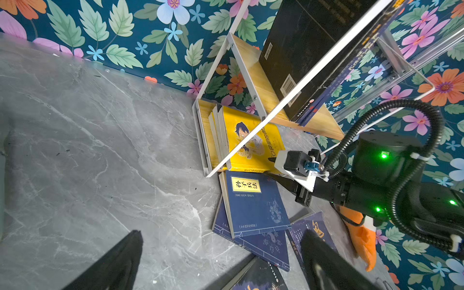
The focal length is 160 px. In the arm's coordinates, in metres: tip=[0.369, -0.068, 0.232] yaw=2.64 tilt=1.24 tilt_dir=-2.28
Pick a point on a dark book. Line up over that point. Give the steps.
Dark book: pixel (260, 275)
Where the gripper would land: (144, 277)
Gap right in the image ~ 0.203 m
Gap up in the image ~ 0.008 m
Image right, in the arm's axes = (cos(yaw), sin(yaw)) = (cos(2.64), sin(2.64)) = (-0.877, 0.481)
Image up, in the arm's axes = (-sin(yaw), cos(yaw)) = (-0.481, -0.877)
Move = gap right * image right + gap up * image up = 0.203 * (-0.877, 0.481) + 0.008 * (-0.481, -0.877) = (-0.182, 0.091) m
Goal = tip + move = (0.369, -0.068) + (-0.182, 0.091) = (0.187, 0.023) m
Length of the move = sqrt((-0.182)**2 + 0.091**2) = 0.203 m
Already lined up (within 0.02 m)? 0.203 >= 0.02, so no
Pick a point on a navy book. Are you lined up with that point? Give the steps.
Navy book: pixel (255, 209)
Where the gripper would land: (144, 277)
Gap right in the image ~ 0.200 m
Gap up in the image ~ 0.119 m
Image right, in the arm's axes = (cos(yaw), sin(yaw)) = (cos(2.64), sin(2.64)) = (-0.877, 0.481)
Image up, in the arm's axes = (-sin(yaw), cos(yaw)) = (-0.481, -0.877)
Move = gap right * image right + gap up * image up = 0.200 * (-0.877, 0.481) + 0.119 * (-0.481, -0.877) = (-0.233, -0.008) m
Goal = tip + move = (0.369, -0.068) + (-0.233, -0.008) = (0.136, -0.076) m
Length of the move = sqrt((-0.233)**2 + (-0.008)**2) = 0.233 m
Lined up (within 0.02 m)? 0.233 >= 0.02, so no
